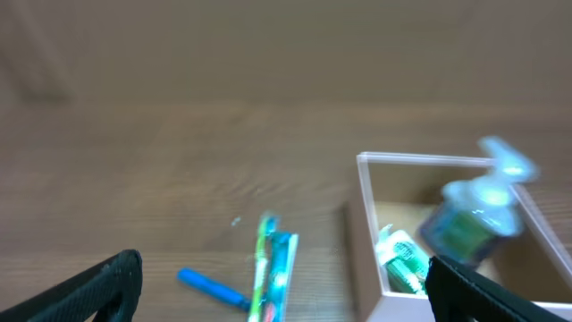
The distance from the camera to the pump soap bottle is 31.9 cm.
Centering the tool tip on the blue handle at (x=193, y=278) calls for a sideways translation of 11.3 cm left.
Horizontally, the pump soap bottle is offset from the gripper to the right.
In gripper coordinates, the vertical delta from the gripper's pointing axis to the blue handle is 20.9 cm down.
